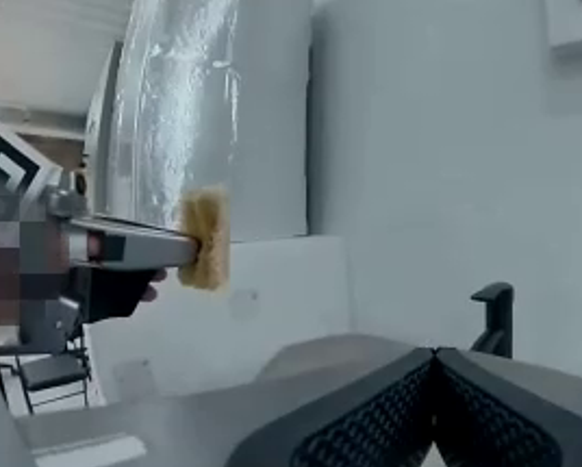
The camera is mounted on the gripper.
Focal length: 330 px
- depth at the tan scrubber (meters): 0.290
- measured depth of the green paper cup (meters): green paper cup not visible
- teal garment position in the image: teal garment not visible
